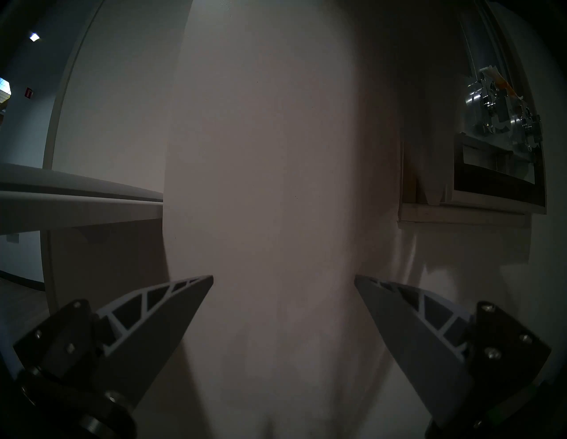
Operator: Find a plain wall and give the pixel.
Robot: (260, 153)
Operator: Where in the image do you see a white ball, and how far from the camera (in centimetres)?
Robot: The camera can't see the white ball from here.
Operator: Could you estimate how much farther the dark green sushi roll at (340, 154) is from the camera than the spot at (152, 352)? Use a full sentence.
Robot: I'd need a view that shows the dark green sushi roll, and this one doesn't.
Operator: Need depth of the spot at (184, 136) from the camera. Tell me briefly.
Robot: Somewhere near 22.8cm.
